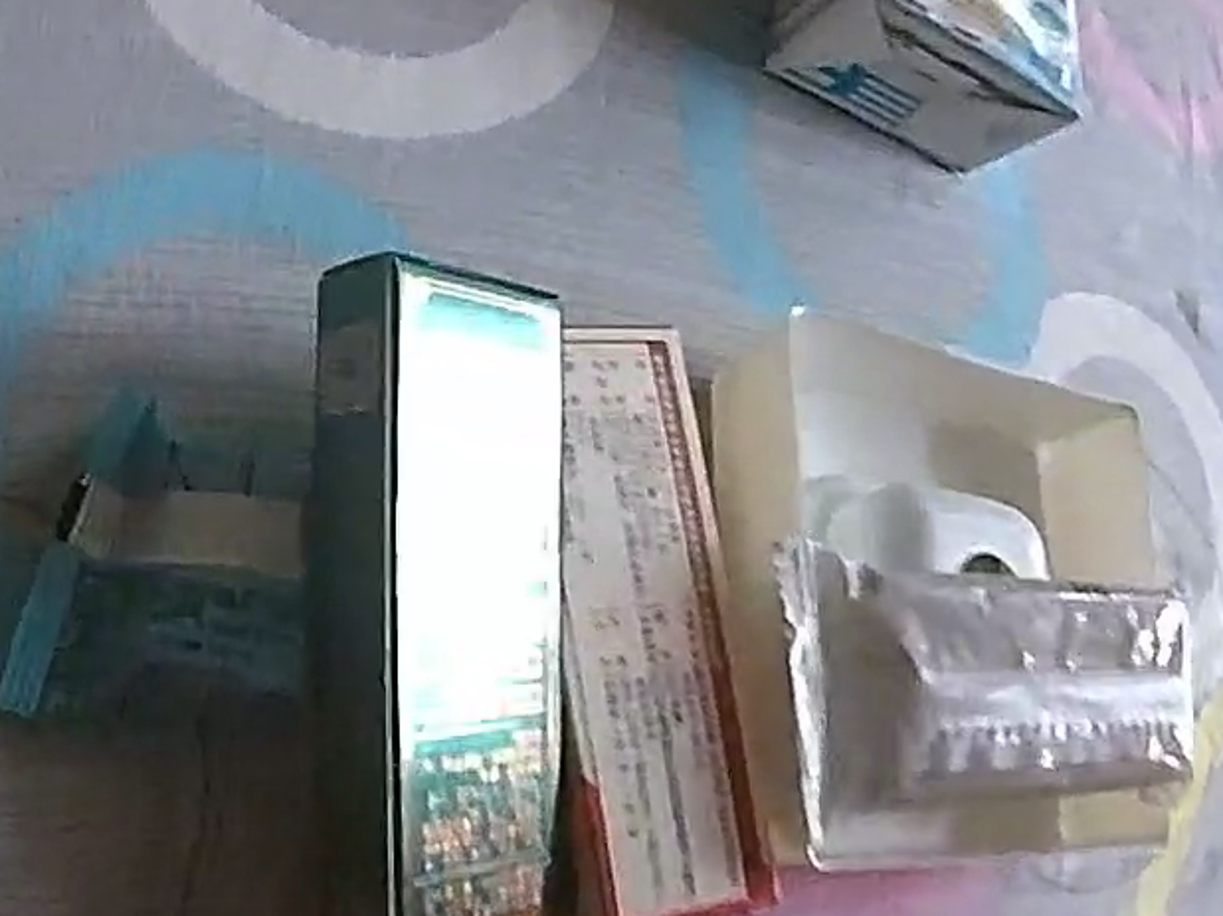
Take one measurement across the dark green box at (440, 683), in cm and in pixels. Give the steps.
Actual span ≈ 3.6 cm
Edges: (311, 683), (561, 683)
Span in the image = 561 - 311 = 250 px
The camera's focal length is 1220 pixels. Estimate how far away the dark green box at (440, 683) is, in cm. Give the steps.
Depth = focal length × actual span / span in the image = 1220 × 3.6 / 250 = 17.6 cm
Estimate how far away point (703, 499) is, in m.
0.199
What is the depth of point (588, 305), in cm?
22.3
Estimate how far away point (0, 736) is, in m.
0.169
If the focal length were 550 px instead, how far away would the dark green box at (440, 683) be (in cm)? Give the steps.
Depth = focal length × actual span / span in the image = 550 × 3.6 / 250 = 7.9 cm
